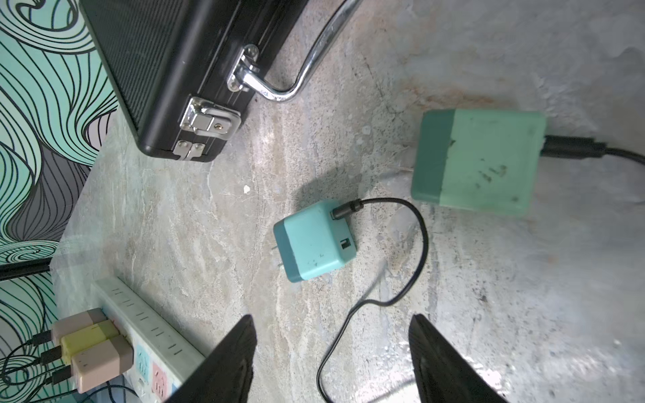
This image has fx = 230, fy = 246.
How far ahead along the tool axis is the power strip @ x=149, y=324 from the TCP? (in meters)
About 0.123 m

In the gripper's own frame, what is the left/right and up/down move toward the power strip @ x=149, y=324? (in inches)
Left 8.8 in, down 6.7 in

